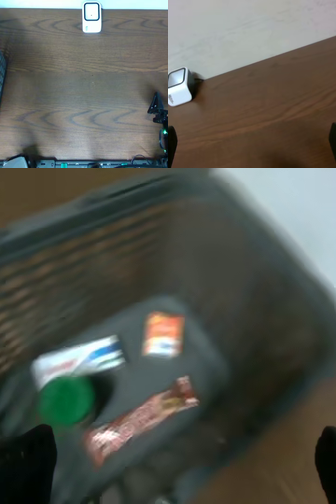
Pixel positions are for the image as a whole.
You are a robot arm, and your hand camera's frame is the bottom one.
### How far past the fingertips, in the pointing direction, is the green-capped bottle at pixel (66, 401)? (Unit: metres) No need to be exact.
around 0.24 m

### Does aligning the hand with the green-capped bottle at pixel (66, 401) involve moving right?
no

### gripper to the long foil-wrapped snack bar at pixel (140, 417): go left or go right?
left

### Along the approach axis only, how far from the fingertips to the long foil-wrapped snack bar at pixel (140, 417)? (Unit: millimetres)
around 301 mm

